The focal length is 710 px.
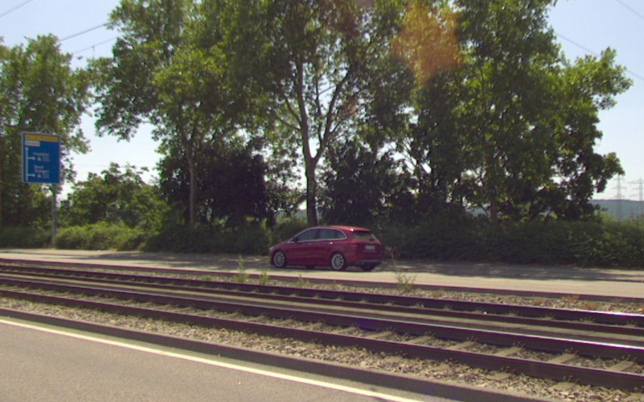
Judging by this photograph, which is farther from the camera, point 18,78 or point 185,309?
point 18,78

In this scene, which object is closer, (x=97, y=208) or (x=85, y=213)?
(x=97, y=208)

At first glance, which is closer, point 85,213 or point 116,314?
point 116,314

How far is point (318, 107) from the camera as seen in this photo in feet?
124

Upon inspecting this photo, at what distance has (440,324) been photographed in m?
10.0

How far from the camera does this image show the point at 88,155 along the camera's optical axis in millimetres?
63537

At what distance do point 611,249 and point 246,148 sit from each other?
22.3m

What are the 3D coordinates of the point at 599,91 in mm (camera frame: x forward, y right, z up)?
(27200, 10854, 4164)

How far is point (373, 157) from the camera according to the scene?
3663 centimetres

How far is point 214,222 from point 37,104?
63.7 feet

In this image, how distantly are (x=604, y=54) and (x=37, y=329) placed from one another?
24.0 m

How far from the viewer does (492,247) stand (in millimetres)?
27095

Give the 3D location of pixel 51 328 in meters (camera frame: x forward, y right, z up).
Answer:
(10.43, -3.93, -1.82)

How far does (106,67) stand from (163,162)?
891cm

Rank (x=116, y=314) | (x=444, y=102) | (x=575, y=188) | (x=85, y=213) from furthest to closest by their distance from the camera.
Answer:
1. (x=85, y=213)
2. (x=575, y=188)
3. (x=444, y=102)
4. (x=116, y=314)

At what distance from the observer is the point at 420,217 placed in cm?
3527

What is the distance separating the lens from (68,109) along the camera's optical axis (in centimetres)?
5927

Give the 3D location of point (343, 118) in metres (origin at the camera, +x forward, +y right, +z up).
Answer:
(38.37, 1.20, 4.35)

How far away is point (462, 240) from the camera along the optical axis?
28.0 metres

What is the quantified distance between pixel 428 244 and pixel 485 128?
17.4 ft

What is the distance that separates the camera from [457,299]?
44.6 feet

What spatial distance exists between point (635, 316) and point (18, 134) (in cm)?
5841

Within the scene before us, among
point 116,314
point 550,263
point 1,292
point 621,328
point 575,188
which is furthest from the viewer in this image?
point 575,188
